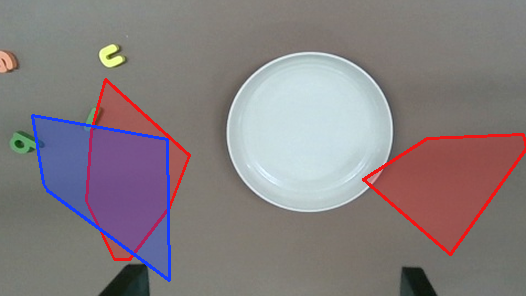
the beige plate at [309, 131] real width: 0.199 m
